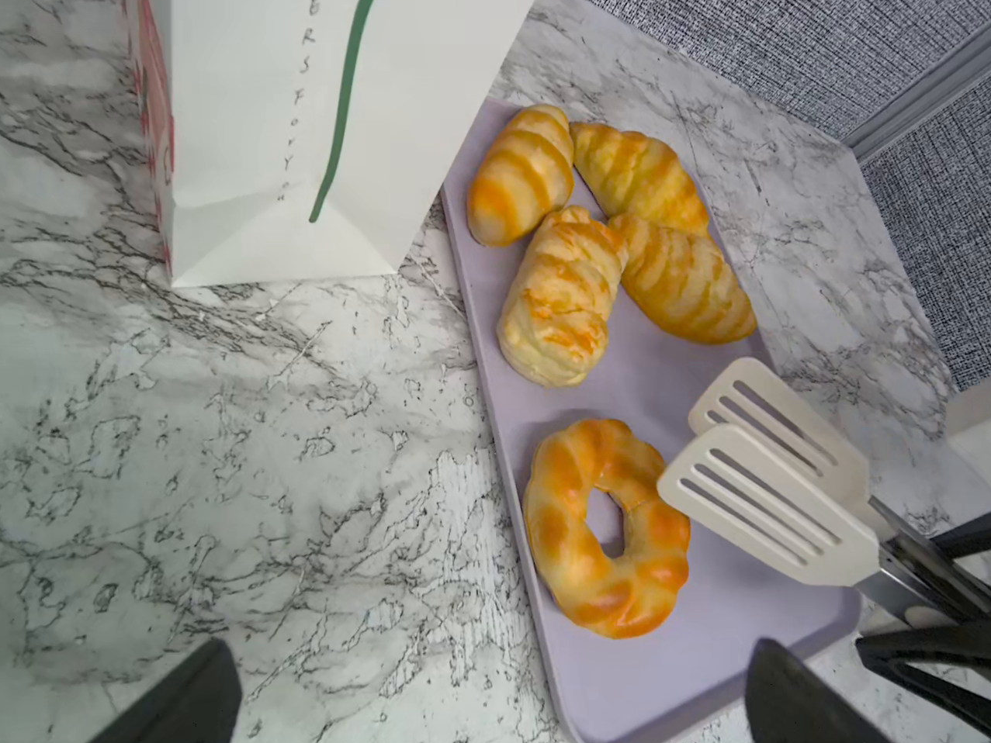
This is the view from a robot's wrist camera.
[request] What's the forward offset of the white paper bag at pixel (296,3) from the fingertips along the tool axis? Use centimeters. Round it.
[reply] 11
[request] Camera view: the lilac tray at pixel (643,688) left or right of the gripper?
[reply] right
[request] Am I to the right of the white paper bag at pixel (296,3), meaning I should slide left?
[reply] yes
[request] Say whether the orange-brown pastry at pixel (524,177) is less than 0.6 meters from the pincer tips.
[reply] yes
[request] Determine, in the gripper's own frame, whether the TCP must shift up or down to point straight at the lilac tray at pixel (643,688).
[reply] down
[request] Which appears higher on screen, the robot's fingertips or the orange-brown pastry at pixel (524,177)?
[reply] the orange-brown pastry at pixel (524,177)
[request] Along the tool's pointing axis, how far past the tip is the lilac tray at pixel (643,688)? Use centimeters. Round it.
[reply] 11
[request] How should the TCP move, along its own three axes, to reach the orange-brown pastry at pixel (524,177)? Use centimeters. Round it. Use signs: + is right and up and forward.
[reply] (3, 4, 27)
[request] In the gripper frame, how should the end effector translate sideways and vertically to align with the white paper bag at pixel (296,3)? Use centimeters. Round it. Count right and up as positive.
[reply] (-5, 11)
